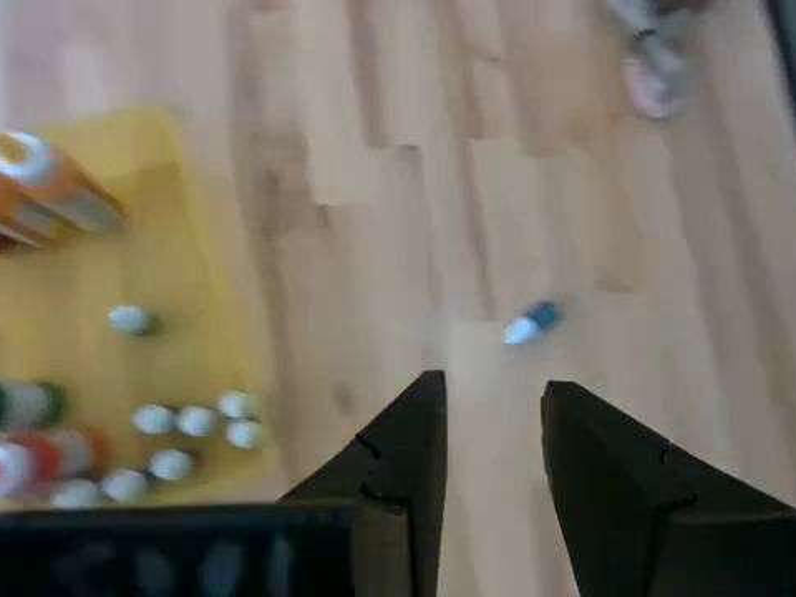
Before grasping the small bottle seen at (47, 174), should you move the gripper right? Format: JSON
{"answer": false}

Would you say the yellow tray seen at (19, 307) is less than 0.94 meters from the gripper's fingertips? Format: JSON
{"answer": true}

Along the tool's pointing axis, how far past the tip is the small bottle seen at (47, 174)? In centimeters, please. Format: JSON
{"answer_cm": 22.6}

